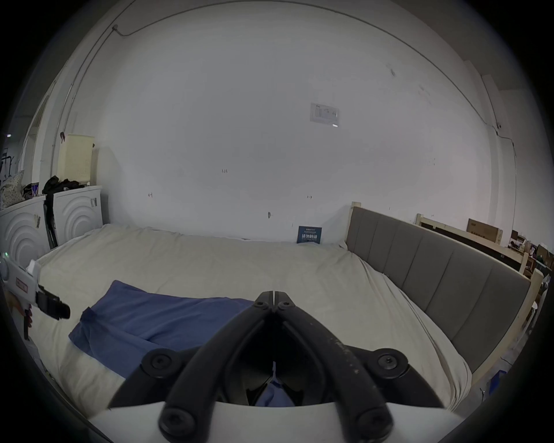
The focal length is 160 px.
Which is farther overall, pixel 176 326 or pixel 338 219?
pixel 338 219

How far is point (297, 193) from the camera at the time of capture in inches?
44.65

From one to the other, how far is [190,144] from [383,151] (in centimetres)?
151.0

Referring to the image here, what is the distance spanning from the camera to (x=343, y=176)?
1124 mm

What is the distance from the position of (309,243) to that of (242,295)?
73.0 cm

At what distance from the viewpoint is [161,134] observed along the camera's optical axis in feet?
3.15

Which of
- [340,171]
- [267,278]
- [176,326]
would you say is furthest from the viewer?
[340,171]

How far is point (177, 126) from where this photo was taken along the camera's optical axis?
95.8 centimetres

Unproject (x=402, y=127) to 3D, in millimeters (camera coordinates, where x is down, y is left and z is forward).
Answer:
(-858, -1137, 1041)

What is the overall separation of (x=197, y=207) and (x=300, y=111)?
1023mm

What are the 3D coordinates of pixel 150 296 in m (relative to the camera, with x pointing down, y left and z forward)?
(0.251, 0.430, 0.408)

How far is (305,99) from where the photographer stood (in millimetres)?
977

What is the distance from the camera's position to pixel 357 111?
3.307 feet

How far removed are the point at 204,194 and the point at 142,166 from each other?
0.65 m

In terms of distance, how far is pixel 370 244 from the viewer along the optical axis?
811mm

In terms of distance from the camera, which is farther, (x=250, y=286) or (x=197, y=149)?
(x=197, y=149)

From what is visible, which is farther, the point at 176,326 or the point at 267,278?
the point at 267,278

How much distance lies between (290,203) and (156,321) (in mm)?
1020

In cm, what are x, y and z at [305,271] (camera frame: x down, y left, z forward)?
(23.1, -12.9, 72.9)

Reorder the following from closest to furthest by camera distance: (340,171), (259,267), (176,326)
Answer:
(176,326), (259,267), (340,171)

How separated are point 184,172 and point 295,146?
0.83 m

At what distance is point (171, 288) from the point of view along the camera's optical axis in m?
0.48

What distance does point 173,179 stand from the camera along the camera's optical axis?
1.05 meters
